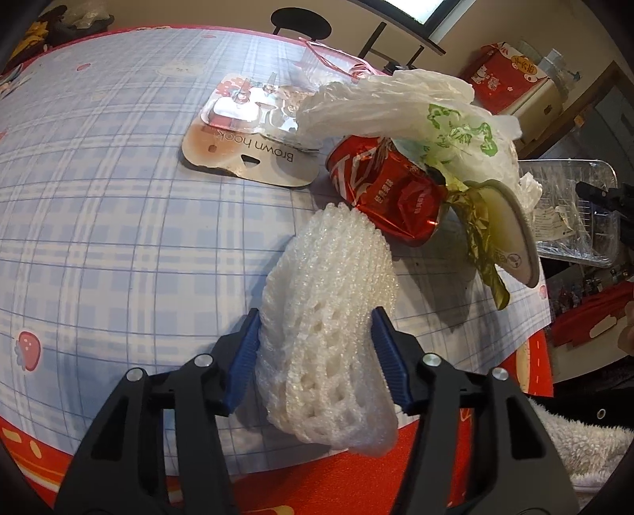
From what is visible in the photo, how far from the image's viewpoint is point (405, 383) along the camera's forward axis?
0.227ft

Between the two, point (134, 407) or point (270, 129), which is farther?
point (270, 129)

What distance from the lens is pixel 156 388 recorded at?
60 millimetres

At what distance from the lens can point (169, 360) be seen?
0.10 m

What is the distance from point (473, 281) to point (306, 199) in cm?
20.3

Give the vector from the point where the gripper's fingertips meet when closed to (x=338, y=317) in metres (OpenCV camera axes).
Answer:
(0.010, -0.007, -0.025)

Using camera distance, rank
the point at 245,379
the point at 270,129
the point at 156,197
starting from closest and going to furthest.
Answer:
the point at 245,379
the point at 156,197
the point at 270,129

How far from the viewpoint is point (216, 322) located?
118 mm

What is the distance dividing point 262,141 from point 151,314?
5.91 inches

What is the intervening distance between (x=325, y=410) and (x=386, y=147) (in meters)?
0.17

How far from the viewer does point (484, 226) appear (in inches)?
6.14

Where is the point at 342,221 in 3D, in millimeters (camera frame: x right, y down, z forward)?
(15, -20, 146)

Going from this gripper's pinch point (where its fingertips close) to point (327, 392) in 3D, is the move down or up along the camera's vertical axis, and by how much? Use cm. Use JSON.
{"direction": "down", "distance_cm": 2.1}

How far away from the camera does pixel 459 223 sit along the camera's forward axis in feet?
0.88

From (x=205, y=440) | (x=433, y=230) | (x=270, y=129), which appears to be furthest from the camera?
(x=270, y=129)

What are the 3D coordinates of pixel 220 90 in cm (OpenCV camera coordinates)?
(-9.9, -16.8, 19.4)

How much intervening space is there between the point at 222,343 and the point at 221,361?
11 mm

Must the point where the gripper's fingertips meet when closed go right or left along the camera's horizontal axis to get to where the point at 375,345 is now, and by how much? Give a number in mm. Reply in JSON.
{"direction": "right", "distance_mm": 27}

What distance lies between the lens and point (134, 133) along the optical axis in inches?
5.52

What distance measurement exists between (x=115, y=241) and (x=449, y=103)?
0.24 meters

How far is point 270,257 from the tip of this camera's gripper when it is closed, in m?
0.05

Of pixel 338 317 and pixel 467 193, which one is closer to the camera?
pixel 338 317

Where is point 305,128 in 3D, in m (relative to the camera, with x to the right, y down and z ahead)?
(-0.009, -0.097, 0.170)

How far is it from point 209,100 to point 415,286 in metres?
0.25

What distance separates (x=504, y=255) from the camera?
0.15m

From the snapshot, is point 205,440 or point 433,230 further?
point 433,230

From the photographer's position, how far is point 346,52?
1.05 m
